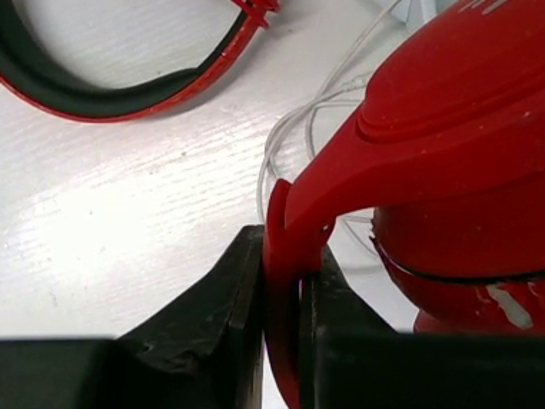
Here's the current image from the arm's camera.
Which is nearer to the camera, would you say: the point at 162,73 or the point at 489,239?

The point at 489,239

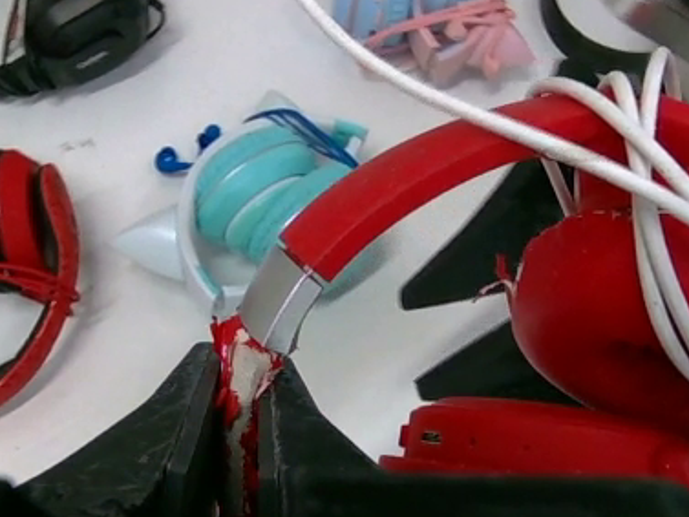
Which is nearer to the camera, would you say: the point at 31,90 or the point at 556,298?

The point at 556,298

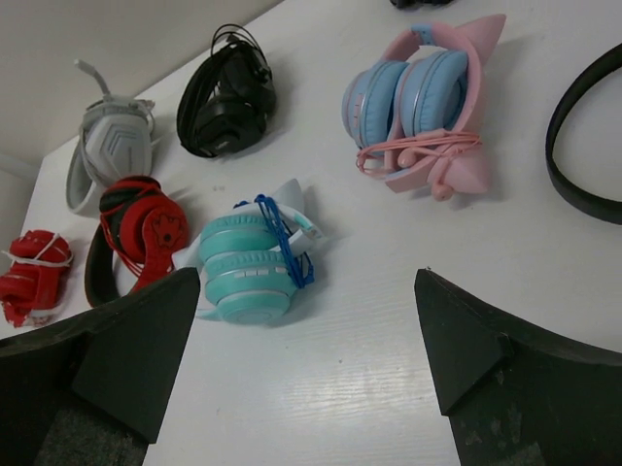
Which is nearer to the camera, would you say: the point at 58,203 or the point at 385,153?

The point at 385,153

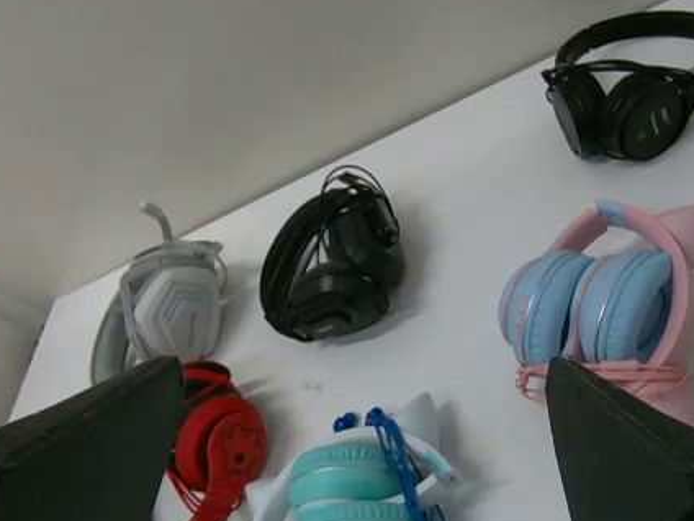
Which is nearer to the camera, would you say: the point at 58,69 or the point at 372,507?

The point at 372,507

